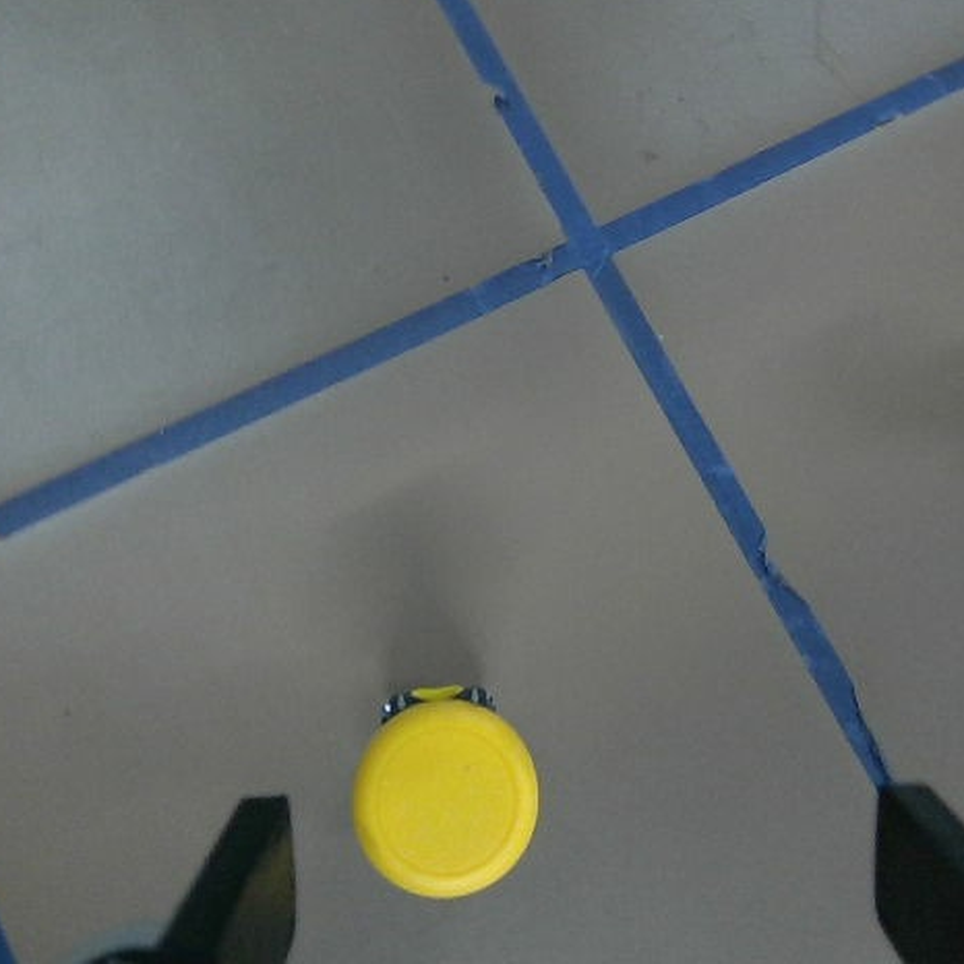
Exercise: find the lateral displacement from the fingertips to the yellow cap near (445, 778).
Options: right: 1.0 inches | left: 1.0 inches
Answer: left: 1.0 inches
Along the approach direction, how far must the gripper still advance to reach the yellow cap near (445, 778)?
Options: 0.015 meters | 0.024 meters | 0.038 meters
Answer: 0.038 meters
